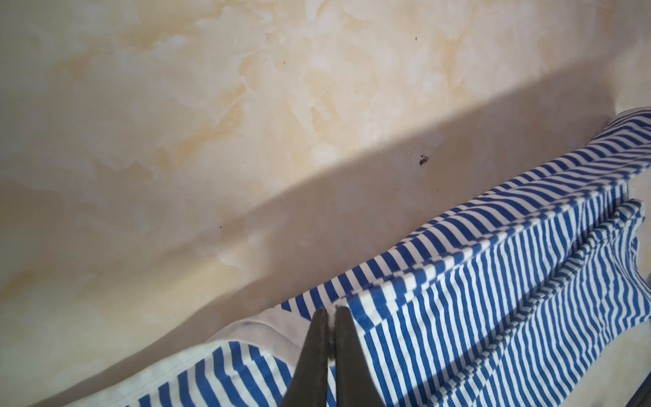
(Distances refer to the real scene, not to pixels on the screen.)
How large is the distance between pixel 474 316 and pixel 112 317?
0.243 m

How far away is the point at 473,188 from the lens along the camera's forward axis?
0.586ft

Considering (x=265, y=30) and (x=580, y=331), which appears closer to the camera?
(x=265, y=30)

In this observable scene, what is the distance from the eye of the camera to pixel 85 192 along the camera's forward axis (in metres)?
0.107

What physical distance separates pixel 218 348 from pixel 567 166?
0.288 metres

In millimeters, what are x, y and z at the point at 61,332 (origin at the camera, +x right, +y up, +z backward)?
(-127, -61, -109)

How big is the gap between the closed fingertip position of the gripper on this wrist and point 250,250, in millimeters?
62

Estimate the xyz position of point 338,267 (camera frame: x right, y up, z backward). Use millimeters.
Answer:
(7, -43, -150)

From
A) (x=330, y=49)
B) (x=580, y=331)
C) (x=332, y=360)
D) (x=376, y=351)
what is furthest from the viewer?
(x=580, y=331)

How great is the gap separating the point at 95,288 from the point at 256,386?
0.096 m

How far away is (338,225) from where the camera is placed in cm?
14.7

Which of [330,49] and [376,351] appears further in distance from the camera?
[376,351]

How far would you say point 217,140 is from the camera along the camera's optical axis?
122 millimetres

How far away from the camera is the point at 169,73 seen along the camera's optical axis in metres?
0.113

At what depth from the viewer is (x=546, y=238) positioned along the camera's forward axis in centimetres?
20.2

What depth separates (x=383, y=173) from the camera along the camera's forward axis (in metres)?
0.154

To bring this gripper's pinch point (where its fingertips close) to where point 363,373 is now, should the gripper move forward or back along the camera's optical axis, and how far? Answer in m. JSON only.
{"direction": "back", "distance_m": 0.033}

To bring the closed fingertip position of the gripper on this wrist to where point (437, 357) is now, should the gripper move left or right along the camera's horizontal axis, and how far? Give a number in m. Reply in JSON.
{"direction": "right", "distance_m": 0.086}

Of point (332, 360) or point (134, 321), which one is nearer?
point (332, 360)

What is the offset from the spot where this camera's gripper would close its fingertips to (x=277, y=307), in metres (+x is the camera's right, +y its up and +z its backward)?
(-0.030, -0.011, -0.041)

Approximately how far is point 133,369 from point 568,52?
38.2cm

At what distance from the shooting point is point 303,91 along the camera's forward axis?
5.26 inches

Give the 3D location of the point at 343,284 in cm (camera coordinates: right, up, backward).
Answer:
(1.0, -5.1, -14.4)

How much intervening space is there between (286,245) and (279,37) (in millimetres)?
112

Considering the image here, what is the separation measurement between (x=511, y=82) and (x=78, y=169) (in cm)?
28.3

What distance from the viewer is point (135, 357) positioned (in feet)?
0.391

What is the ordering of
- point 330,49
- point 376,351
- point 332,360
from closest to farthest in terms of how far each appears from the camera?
point 332,360 → point 330,49 → point 376,351
